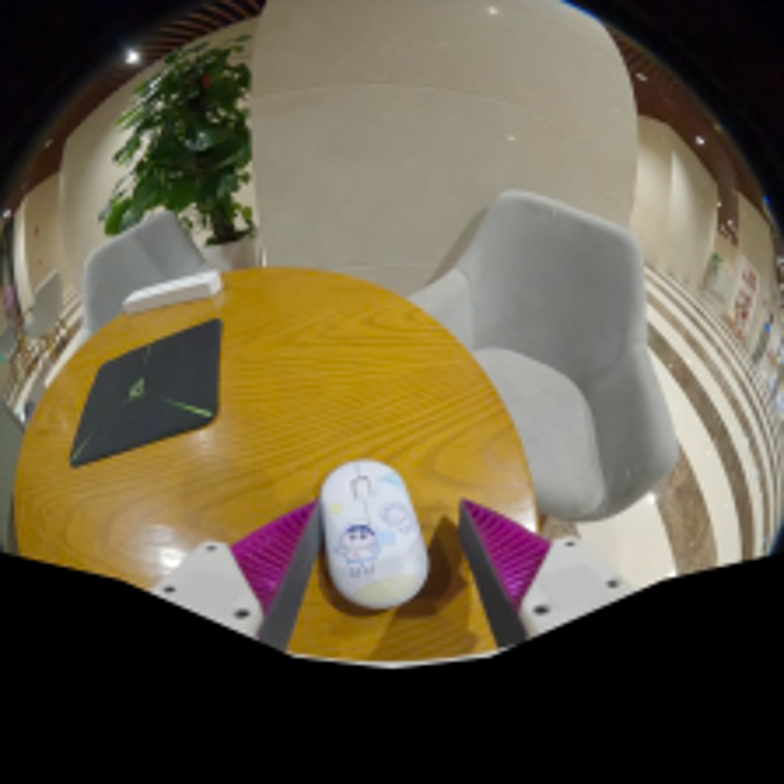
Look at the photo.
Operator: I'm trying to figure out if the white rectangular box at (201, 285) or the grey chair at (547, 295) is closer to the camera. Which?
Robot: the white rectangular box
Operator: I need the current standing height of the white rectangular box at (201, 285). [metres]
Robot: 0.031 metres
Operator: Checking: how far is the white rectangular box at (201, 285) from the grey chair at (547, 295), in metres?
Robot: 0.845 metres
